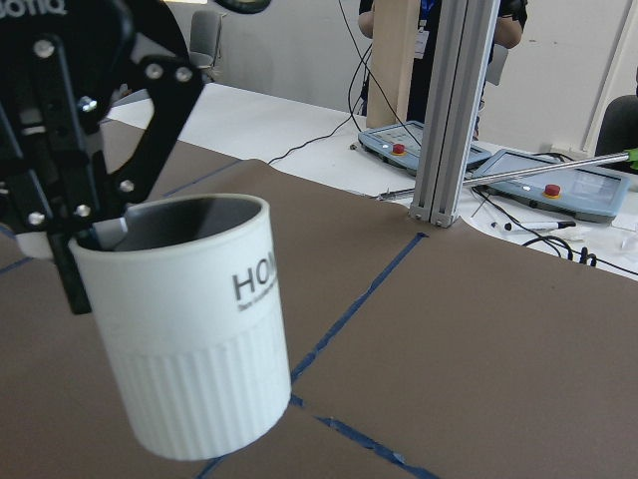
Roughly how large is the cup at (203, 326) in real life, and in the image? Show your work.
Actual span ≈ 12.2 cm
Endpoints: (160, 201), (244, 445)
Span in pixels = √((244 - 160)² + (445 - 201)²) = 258 px
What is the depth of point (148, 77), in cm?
16.7
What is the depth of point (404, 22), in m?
1.220
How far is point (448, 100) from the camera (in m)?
0.594
